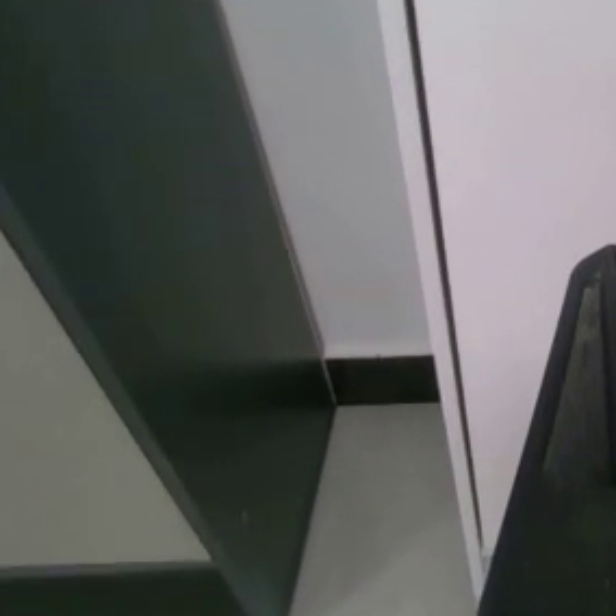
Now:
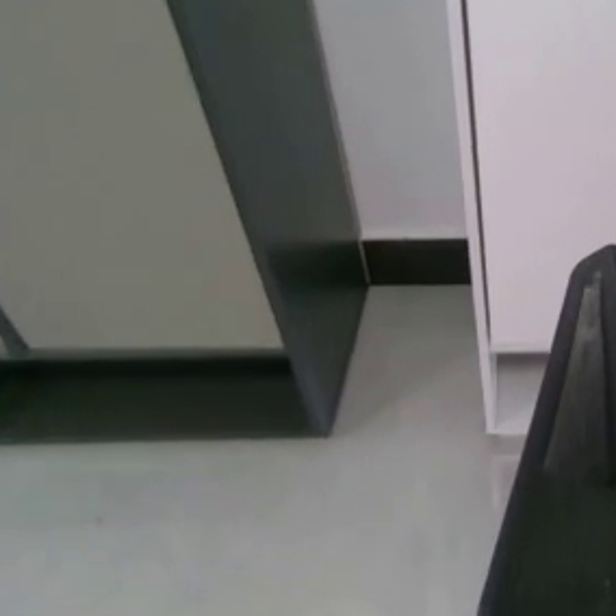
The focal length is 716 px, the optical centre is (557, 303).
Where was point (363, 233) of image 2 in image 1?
[326, 350]
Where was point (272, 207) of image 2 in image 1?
[178, 397]
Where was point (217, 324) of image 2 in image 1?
[115, 539]
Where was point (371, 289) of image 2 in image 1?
[340, 411]
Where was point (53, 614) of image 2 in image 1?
out of view
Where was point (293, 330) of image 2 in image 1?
[219, 539]
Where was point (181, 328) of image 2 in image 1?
[67, 545]
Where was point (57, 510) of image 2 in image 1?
out of view
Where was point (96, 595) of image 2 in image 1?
out of view
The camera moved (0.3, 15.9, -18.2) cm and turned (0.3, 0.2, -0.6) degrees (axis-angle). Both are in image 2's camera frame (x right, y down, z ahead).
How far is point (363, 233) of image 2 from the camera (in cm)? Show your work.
Match in image 1: (326, 350)
Lens distortion: small
With the camera's turn undone = (326, 350) rotated by (-0.3, -0.2, 0.6) degrees = (323, 351)
Disparity in y = 351 - 233 = 118 px
Pixels from centre = 351 - 303 = 48 px
Depth = (focal length * move down - pixels from centre * move ahead) / disparity = (716 * 15.9 - 48 * (-18.2)) / 118 = (11384.4 - (-873.6)) / 118 = 12258 / 118 = 103.9 cm
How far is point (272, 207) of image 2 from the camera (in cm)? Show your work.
Match in image 1: (178, 397)
Lens distortion: small
With the camera's turn undone = (178, 397) rotated by (-0.3, -0.2, 0.6) degrees = (174, 397)
Disparity in y = 397 - 207 = 190 px
Pixels from centre = 397 - 303 = 94 px
Depth = (focal length * move down - pixels from centre * move ahead) / disparity = (716 * 15.9 - 94 * (-18.2)) / 190 = (11384.4 - (-1710.8)) / 190 = 13095.2 / 190 = 68.9 cm
